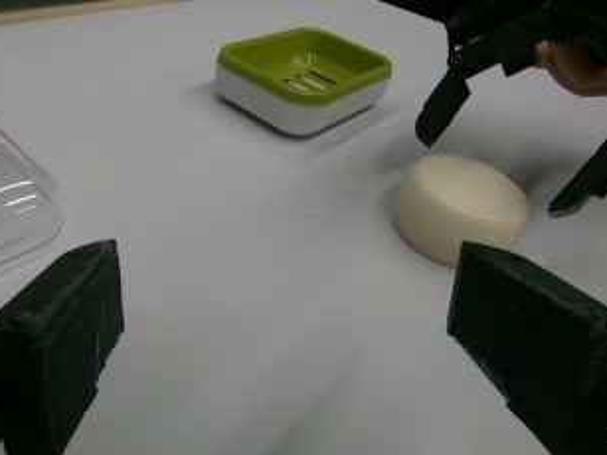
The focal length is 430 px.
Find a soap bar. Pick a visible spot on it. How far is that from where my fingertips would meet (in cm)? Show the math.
Where the fingertips would meet: pixel (285, 266), depth ≈ 11.4 cm
Soap bar: pixel (459, 206), depth ≈ 21.6 cm
Forward = object depth - fingertip depth = 21.6 - 11.4 = 10.2 cm
Right of the fingertips ≈ 9.7 cm
Down from the fingertips ≈ -2.3 cm
Distance = √(forward² + right² + down²) = √(10.2² + 9.7² + (-2.3)²) = 14.3 cm
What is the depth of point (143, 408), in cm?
15.6
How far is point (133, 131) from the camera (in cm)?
28.2
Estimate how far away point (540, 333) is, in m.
0.07
